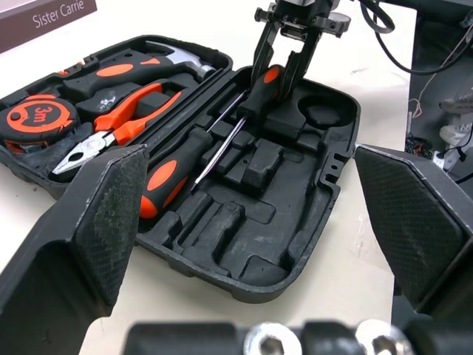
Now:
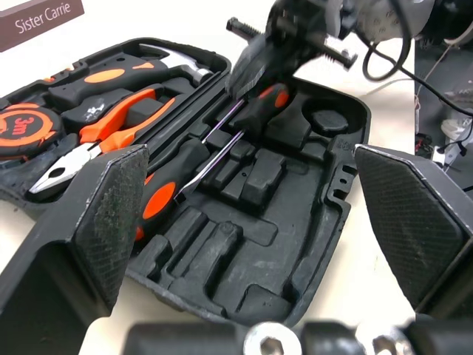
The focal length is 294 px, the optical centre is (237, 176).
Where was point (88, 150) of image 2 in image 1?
[103, 137]
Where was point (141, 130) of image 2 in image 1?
[151, 120]
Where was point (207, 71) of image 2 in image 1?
[210, 67]
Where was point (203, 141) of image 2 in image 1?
[208, 131]
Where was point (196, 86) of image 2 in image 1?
[200, 82]
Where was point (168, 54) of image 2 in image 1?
[172, 51]
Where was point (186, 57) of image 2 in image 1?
[190, 54]
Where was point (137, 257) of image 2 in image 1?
[152, 230]
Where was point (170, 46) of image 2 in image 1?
[175, 44]
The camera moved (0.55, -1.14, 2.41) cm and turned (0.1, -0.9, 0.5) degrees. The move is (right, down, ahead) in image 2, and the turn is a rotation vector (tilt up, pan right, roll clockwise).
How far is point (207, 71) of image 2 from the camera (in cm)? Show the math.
Same point in image 1: (210, 67)
Lens distortion: small
Corrected for the turn = (210, 67) rotated by (-0.1, 0.9, -0.5) degrees = (214, 68)
Parallax in x = 214 - 207 = 7 px, too small to triangulate
Depth ≈ 29.9 cm
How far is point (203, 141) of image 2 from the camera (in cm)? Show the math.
Same point in image 1: (208, 131)
Lens distortion: small
Corrected for the turn = (208, 131) rotated by (-0.1, 0.9, -0.5) degrees = (212, 132)
Parallax in x = 212 - 203 = 9 px, too small to triangulate
Depth ≈ 23.3 cm
